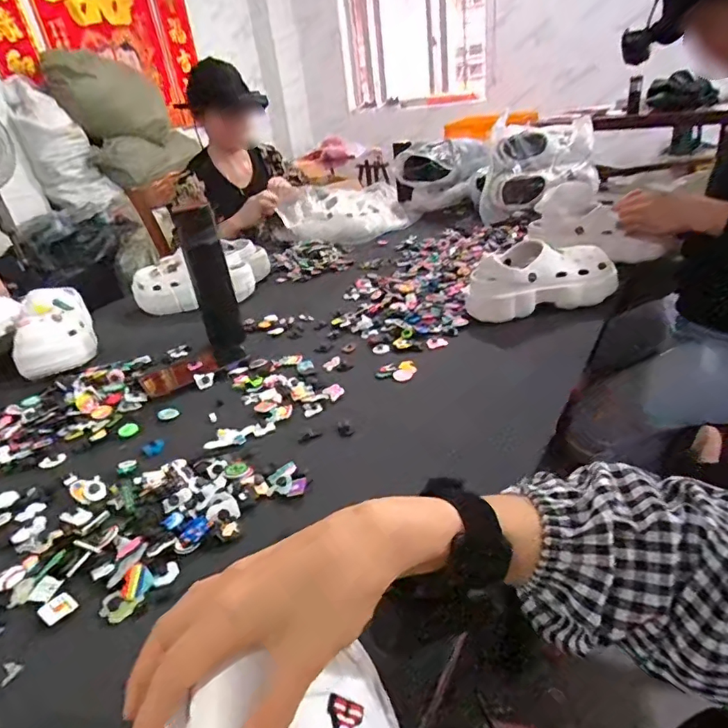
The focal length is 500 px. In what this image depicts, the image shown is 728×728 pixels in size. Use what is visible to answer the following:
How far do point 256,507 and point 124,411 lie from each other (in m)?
0.31

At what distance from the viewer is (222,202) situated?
160.6 centimetres

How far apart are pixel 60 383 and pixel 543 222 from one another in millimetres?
906

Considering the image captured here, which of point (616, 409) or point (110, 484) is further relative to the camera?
point (616, 409)

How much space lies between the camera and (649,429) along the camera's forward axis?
41.16 inches

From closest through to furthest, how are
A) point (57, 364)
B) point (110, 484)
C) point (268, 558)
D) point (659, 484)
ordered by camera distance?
1. point (268, 558)
2. point (659, 484)
3. point (110, 484)
4. point (57, 364)

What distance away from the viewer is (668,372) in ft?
3.39

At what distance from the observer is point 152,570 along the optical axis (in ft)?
1.47

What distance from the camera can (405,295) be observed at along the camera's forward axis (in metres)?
0.95

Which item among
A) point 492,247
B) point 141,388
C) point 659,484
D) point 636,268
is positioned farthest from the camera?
point 492,247

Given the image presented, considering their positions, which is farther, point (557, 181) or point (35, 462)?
point (557, 181)

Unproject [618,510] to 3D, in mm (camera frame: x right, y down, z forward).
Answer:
(147, 84, 285)

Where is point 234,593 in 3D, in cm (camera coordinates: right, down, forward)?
(-6.1, 10.9, 23.5)

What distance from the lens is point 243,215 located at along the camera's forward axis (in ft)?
4.19

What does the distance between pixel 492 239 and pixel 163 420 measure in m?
0.83

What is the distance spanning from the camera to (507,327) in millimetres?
829

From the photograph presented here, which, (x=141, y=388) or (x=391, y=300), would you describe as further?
(x=391, y=300)

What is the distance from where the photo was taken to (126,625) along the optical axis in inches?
16.17

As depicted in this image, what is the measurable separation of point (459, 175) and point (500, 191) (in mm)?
201

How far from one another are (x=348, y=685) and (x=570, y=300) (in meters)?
0.71

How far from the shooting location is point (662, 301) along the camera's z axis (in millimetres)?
1039

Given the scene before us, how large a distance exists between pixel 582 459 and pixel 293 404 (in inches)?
27.64

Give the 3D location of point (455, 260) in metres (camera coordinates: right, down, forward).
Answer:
(0.201, -0.227, 1.089)
